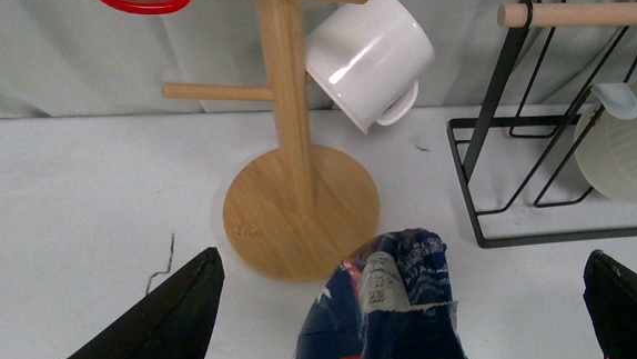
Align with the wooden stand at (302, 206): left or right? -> Looks like left.
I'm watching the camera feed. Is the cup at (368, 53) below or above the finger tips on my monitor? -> The cup at (368, 53) appears above the finger tips in the camera image.
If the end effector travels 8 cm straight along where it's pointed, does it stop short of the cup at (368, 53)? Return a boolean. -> true
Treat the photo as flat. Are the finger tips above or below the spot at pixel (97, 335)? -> In the photo, the finger tips are above the spot at pixel (97, 335).
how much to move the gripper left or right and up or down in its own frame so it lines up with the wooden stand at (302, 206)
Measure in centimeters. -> Go 4.9 cm left and 13.1 cm down.
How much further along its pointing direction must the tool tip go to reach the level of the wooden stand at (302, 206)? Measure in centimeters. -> Still 19.9 cm.
